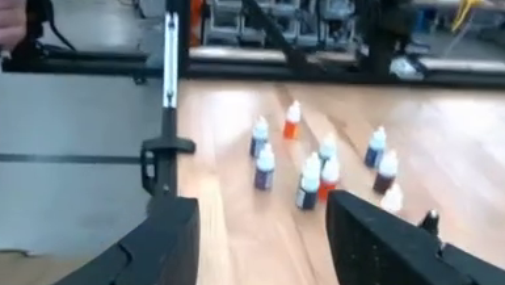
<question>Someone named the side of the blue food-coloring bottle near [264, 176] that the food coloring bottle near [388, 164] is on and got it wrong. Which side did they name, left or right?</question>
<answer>left</answer>
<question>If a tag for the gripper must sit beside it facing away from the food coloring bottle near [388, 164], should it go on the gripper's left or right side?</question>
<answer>left</answer>
